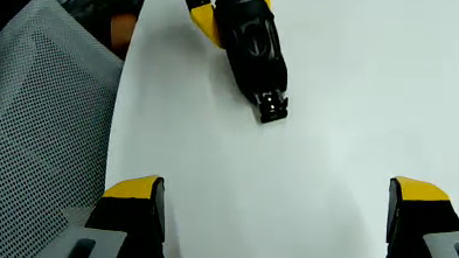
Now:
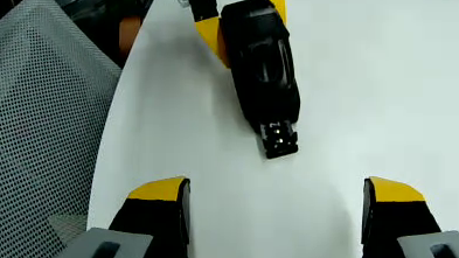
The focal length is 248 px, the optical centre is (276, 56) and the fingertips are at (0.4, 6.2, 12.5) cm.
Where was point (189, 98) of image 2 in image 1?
[187, 81]
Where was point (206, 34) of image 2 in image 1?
[200, 20]
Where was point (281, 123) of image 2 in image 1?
[272, 92]
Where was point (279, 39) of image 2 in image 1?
[266, 19]
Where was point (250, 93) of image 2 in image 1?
[244, 68]
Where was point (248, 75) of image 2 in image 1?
[241, 52]
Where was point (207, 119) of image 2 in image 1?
[206, 97]
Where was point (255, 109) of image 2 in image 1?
[248, 80]
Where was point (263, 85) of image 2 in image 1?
[255, 58]
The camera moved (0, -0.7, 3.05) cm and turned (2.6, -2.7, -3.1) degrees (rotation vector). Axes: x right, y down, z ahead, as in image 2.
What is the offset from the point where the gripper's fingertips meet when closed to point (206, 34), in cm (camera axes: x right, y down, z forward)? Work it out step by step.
Same point in image 1: (200, 20)
Lens distortion: too large to triangulate
Estimated depth ≈ 20.5 cm
Right of the camera ≈ -6.0 cm
Down from the camera ≈ -1.9 cm
From the fingertips = (right, down, depth) − fingertips = (-6.0, -1.9, 20.5) − (0.4, 6.2, 12.5) = (-6.4, -8.1, 8.0) cm
Would the fingertips close on that exact spot? no
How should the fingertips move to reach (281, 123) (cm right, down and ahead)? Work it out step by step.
Same point in image 1: (272, 92)
Lens distortion: too large to triangulate
Estimated depth ≈ 17.6 cm
Right of the camera ≈ 0.4 cm
Down from the camera ≈ 4.9 cm
From the fingertips = (right, down, depth) − fingertips = (0.4, 4.9, 17.6) − (0.4, 6.2, 12.5) = (0.0, -1.3, 5.1) cm
Would the fingertips close on that exact spot? no
